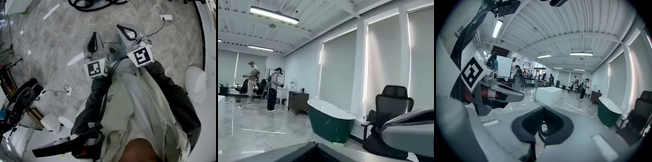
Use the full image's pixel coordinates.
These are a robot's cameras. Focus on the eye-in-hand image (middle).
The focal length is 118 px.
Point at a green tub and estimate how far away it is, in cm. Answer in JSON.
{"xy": [331, 123], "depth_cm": 211.8}
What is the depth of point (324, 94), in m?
3.698
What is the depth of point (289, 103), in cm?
449.4
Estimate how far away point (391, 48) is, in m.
2.006
